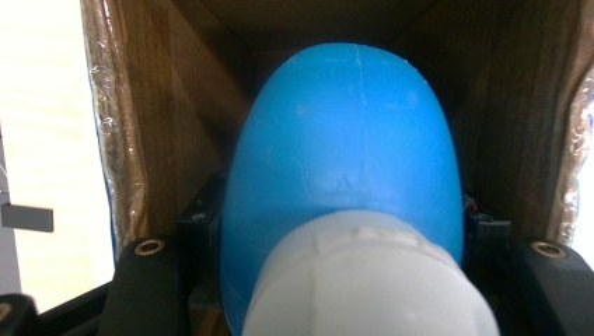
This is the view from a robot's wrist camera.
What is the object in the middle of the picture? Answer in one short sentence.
It looks like a plastic bottle with a white top.
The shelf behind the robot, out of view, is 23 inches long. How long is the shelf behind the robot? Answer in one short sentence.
The shelf is 23 inches long.
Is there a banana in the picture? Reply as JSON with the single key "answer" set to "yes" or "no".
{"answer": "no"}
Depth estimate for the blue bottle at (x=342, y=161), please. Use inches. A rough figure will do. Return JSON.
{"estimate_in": 3}
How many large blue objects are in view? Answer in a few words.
Just one.
